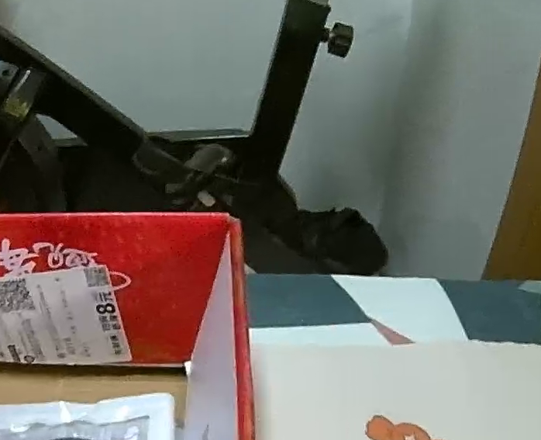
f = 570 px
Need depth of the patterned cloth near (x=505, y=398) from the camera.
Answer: About 0.39m.
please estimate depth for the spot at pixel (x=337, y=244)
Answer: About 1.21m.
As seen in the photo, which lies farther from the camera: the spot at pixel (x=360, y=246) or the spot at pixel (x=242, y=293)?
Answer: The spot at pixel (x=360, y=246).
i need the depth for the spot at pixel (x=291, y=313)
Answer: About 0.45m.
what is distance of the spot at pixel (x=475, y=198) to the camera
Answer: About 0.81m.
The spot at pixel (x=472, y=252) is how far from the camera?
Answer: About 0.81m.
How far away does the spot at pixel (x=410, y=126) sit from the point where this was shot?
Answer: About 1.14m.
